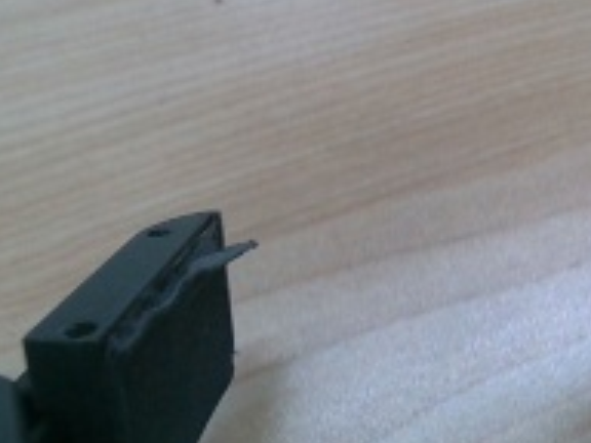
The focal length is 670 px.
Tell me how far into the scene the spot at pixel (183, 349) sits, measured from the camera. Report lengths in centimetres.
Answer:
8.4cm or so.
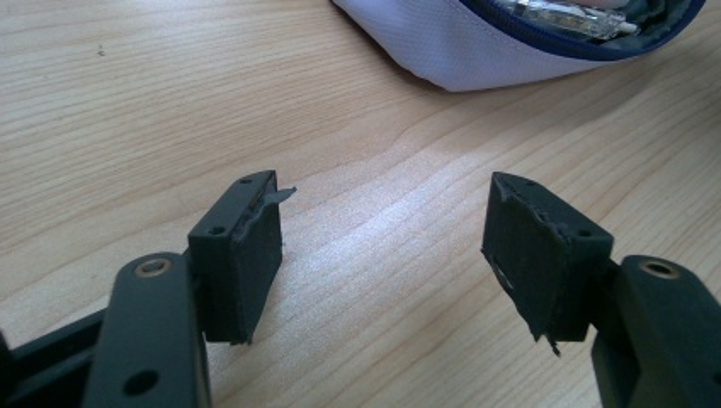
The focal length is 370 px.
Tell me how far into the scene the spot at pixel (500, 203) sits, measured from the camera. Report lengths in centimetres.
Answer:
9.0cm or so.
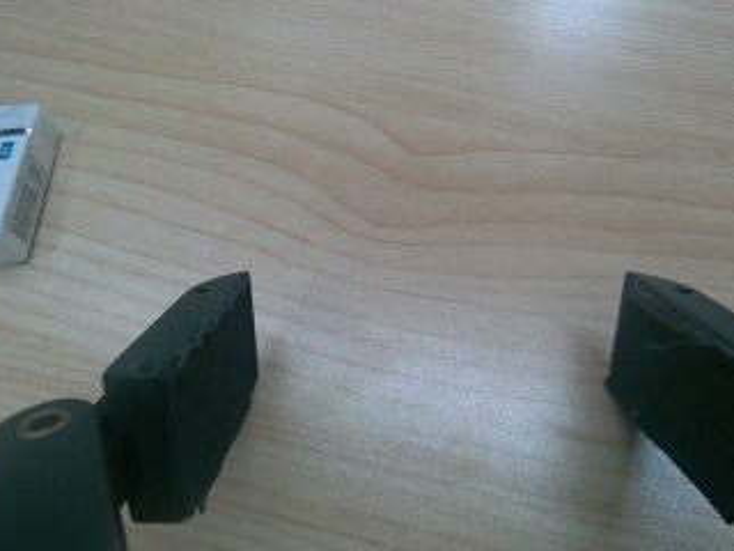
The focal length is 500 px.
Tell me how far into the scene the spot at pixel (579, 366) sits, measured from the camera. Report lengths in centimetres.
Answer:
10.3cm or so.
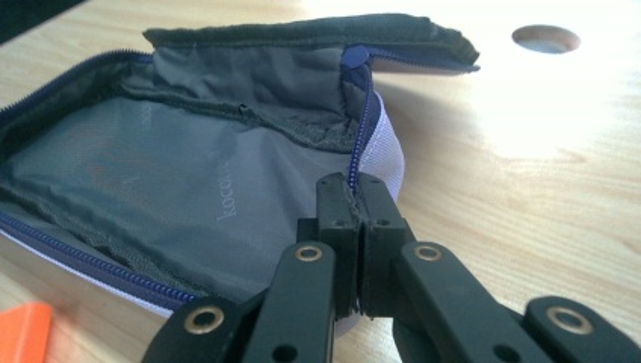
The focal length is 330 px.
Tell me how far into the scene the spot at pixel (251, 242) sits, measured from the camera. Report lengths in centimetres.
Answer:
15.3cm or so.
